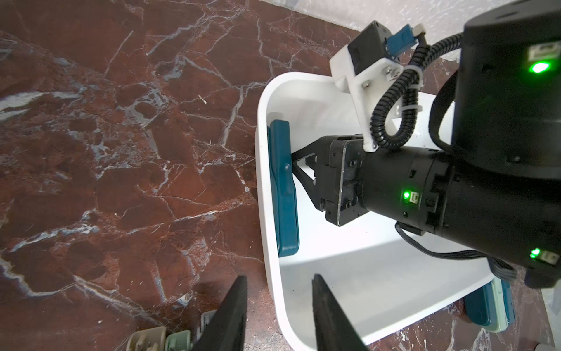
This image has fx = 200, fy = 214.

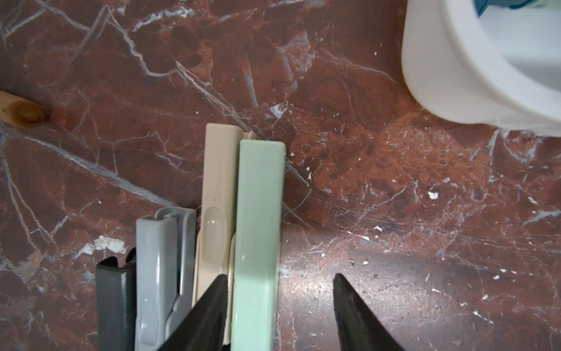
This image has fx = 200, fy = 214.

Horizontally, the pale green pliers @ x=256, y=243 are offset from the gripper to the left.
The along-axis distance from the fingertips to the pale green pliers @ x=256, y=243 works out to 1.0 in.
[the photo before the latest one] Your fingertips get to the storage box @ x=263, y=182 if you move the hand 0.5 in to the left, 0.3 in up and 3.3 in forward.
